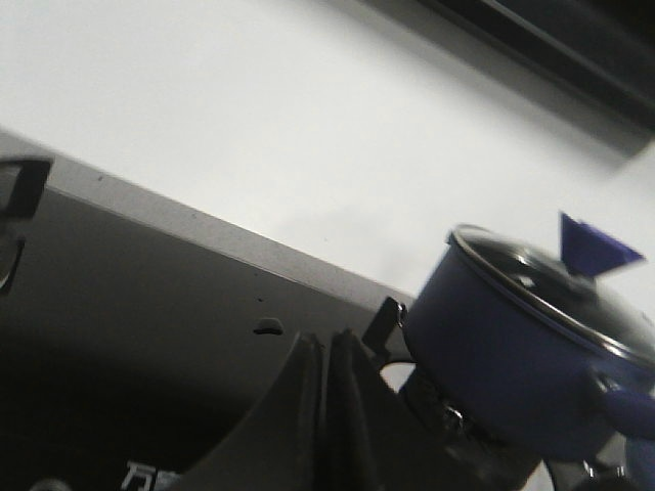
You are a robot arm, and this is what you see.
I'd like the distance from the camera to the spot at column 145, row 110. I need it in millimeters. Answer in a sentence. Answer: The estimated depth of the spot at column 145, row 110 from the camera is 523 millimeters.
How far is the spot at column 320, row 37 from me, looking through this camera (millimeters)? Answer in a sentence. Answer: The camera sees the spot at column 320, row 37 at a depth of 517 millimeters.
Estimate how far from the lens the spot at column 303, row 436 is. I need it in millimeters. Answer in a sentence. Answer: The spot at column 303, row 436 sits 72 millimeters from the camera.
What is the direct line distance between the spot at column 351, row 458 and the spot at column 303, row 436 (millimeters)? Answer in a sentence. Answer: The 3D distance between the spot at column 351, row 458 and the spot at column 303, row 436 comes to 7 millimeters.
Work out whether the spot at column 351, row 458 or the spot at column 5, row 121 is the more distant one. Answer in a sentence. Answer: In terms of distance to the camera, between the spot at column 351, row 458 and the spot at column 5, row 121 the larger belongs to the spot at column 5, row 121.
Which is nearer to the camera, would you say: the spot at column 386, row 403 or the spot at column 481, row 53? Answer in a sentence. Answer: When the spot at column 386, row 403 and the spot at column 481, row 53 are compared by distance to the camera, the closer is the spot at column 386, row 403.
Let me check the distance from the spot at column 320, row 37 to the spot at column 145, row 110. I need it in millimeters. Answer in a sentence. Answer: The straight-line distance between the spot at column 320, row 37 and the spot at column 145, row 110 is 195 millimeters.
